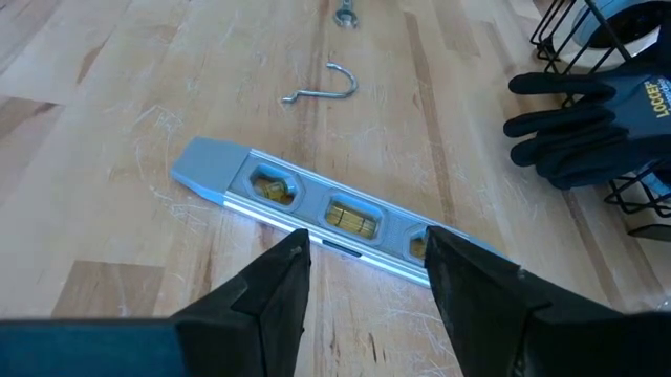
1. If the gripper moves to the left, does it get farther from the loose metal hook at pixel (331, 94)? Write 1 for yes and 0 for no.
0
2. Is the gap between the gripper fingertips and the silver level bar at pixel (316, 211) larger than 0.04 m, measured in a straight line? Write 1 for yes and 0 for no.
1
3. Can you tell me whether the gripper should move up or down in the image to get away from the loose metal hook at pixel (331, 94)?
down
